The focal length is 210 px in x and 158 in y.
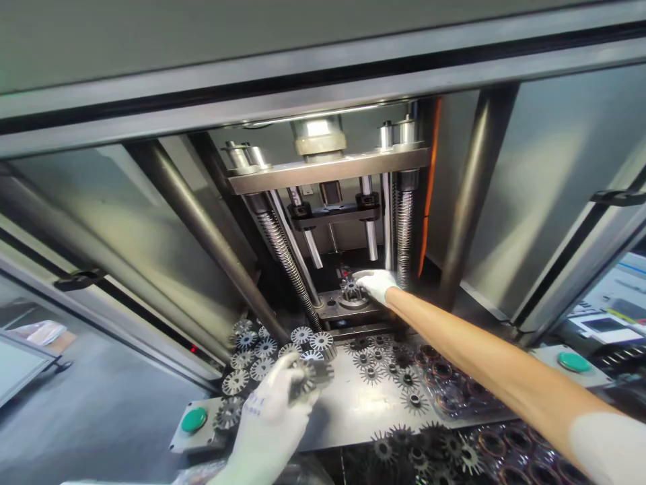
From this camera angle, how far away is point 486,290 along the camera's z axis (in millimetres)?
592

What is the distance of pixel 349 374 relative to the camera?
1.564ft

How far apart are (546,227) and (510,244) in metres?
0.097

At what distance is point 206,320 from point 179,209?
1.526 ft

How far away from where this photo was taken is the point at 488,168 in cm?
25.8

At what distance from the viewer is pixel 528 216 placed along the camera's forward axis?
40.6 cm

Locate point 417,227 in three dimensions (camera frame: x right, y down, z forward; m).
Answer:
(0.230, -0.048, 0.506)

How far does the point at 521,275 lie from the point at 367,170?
496 mm

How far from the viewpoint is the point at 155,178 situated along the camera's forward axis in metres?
0.238

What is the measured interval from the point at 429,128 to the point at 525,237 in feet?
1.144

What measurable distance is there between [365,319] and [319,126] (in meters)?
0.569

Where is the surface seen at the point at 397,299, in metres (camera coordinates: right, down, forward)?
(0.131, 0.133, 0.367)

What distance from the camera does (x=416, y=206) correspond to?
46.6 cm

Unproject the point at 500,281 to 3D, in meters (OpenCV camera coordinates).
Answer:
(0.458, 0.131, 0.530)

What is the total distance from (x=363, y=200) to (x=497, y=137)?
188mm

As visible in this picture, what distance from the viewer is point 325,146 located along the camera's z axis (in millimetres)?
273

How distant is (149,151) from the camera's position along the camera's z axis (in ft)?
0.744

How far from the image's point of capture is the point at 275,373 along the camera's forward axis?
290mm
